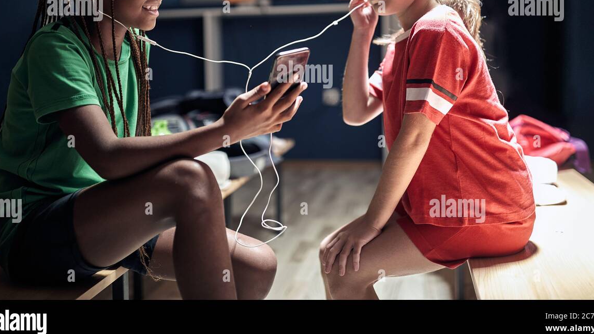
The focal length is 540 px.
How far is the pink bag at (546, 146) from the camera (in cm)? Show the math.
Endpoints: (511, 126), (590, 158)
True span ≈ 16.3 cm
Span in pixels = √((590 - 511)² + (158 - 126)²) = 85 px
Distance from the camera = focal length · true span / span in pixels = 540 · 16.3 / 85 = 103.6 cm
